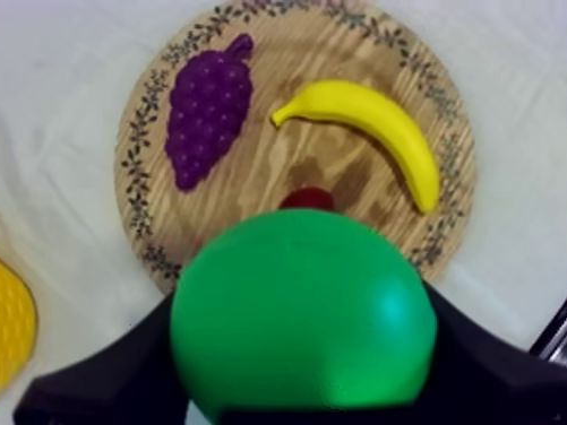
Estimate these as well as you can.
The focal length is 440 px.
Prompt: Are the camera and the spot at 481,89 separated by more than 30 centimetres? (yes/no)
Response: yes

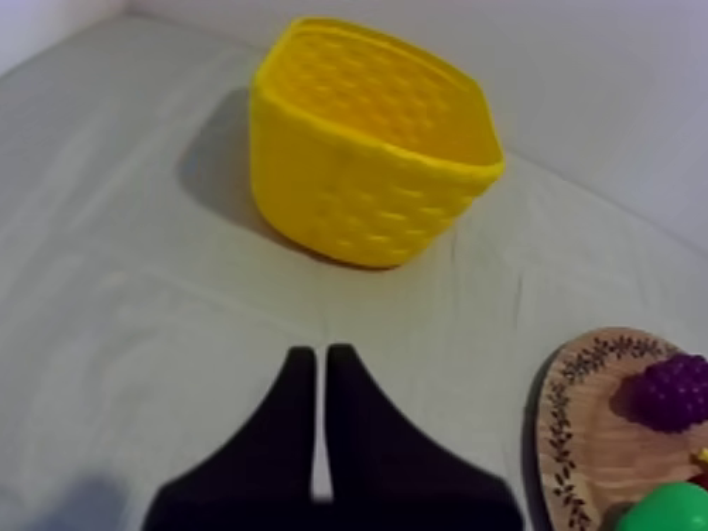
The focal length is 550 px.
Prompt: Are the camera and the spot at 523,222 separated by more than 30 centimetres? (yes/no)
Response: yes

